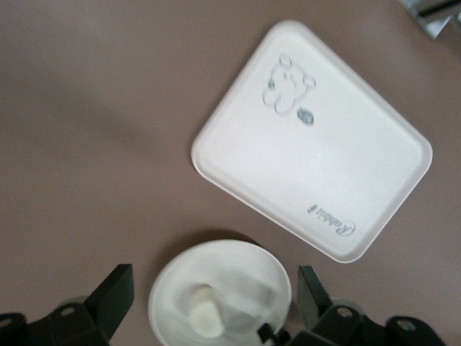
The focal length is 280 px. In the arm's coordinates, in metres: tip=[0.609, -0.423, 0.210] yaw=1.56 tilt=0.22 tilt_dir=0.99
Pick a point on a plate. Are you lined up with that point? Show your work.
Plate: pixel (238, 270)
Going straight down, the gripper lands at: (195, 191)
Gap right in the image ≈ 0.054 m
Gap up in the image ≈ -0.116 m
Image right, in the arm's axes = (cos(yaw), sin(yaw)) = (cos(1.56), sin(1.56)) = (0.011, 1.000)
Image up, in the arm's axes = (-sin(yaw), cos(yaw)) = (-1.000, 0.011)
Move = gap right · image right + gap up · image up = 0.054 · (0.011, 1.000) + (-0.116) · (-1.000, 0.011) = (0.117, 0.053) m
Target = tip + move = (0.609, -0.423) + (0.117, 0.053) = (0.726, -0.370) m
Distance to move = √(0.117² + 0.053²) = 0.128 m
Lined up (within 0.02 m)? 0.128 ≥ 0.02, so no
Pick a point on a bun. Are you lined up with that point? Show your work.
Bun: pixel (202, 317)
Going straight down, the gripper lands at: (195, 191)
Gap right in the image ≈ 0.001 m
Gap up in the image ≈ -0.169 m
Image right, in the arm's axes = (cos(yaw), sin(yaw)) = (cos(1.56), sin(1.56)) = (0.011, 1.000)
Image up, in the arm's axes = (-sin(yaw), cos(yaw)) = (-1.000, 0.011)
Move = gap right · image right + gap up · image up = 0.001 · (0.011, 1.000) + (-0.169) · (-1.000, 0.011) = (0.169, -0.001) m
Target = tip + move = (0.609, -0.423) + (0.169, -0.001) = (0.778, -0.424) m
Distance to move = √(0.169² + (-0.001)²) = 0.169 m
Lined up (within 0.02 m)? 0.169 ≥ 0.02, so no
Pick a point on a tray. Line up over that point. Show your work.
Tray: pixel (324, 151)
Going straight down, the gripper lands at: (195, 191)
Gap right in the image ≈ 0.178 m
Gap up in the image ≈ 0.047 m
Image right, in the arm's axes = (cos(yaw), sin(yaw)) = (cos(1.56), sin(1.56)) = (0.011, 1.000)
Image up, in the arm's axes = (-sin(yaw), cos(yaw)) = (-1.000, 0.011)
Move = gap right · image right + gap up · image up = 0.178 · (0.011, 1.000) + 0.047 · (-1.000, 0.011) = (-0.045, 0.179) m
Target = tip + move = (0.609, -0.423) + (-0.045, 0.179) = (0.564, -0.244) m
Distance to move = √((-0.045)² + 0.179²) = 0.185 m
Lined up before the move (within 0.02 m)? 0.185 ≥ 0.02, so no
